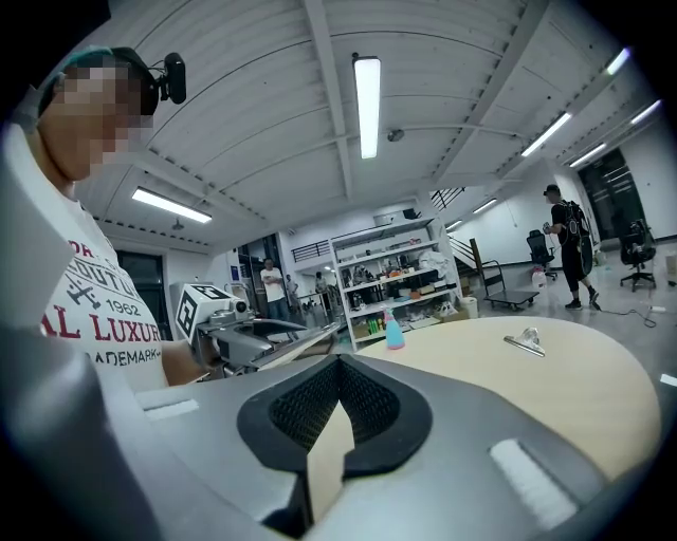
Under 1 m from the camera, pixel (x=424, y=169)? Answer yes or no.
No
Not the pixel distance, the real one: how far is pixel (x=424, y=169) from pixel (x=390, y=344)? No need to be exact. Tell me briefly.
About 3.3 m apart.
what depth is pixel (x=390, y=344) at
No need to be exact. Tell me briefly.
Maybe 0.7 m.
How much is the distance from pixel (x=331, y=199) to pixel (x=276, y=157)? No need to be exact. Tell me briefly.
Roughly 1.5 m.
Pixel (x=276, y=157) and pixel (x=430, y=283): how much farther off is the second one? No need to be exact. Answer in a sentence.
Pixel (x=430, y=283) sits 0.8 m further back.
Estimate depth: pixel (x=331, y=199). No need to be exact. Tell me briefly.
3.1 m or so.
